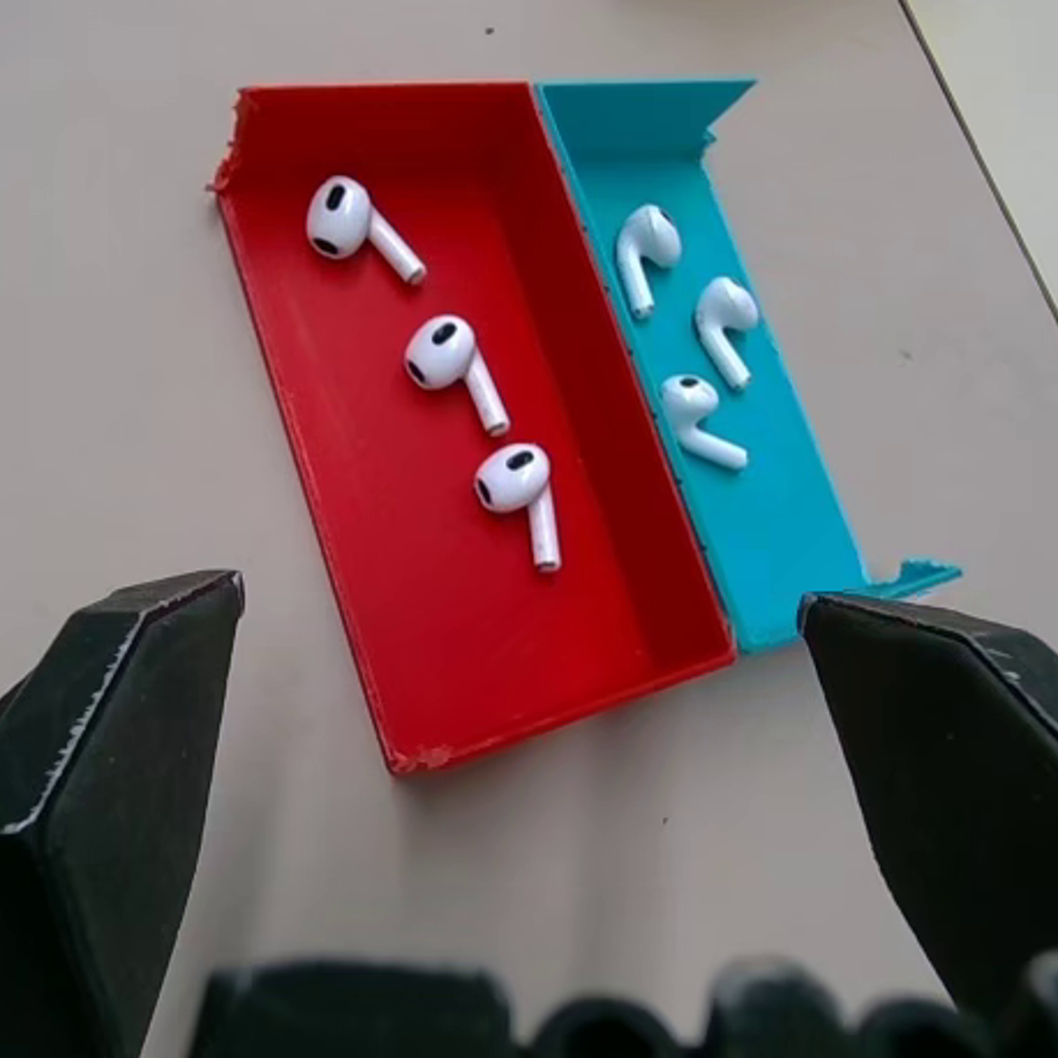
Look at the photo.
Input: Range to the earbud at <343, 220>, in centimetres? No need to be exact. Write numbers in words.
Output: twenty-one centimetres
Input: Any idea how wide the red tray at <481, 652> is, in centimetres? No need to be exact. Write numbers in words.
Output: eight centimetres
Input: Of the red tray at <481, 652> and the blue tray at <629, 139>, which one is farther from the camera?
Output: the blue tray
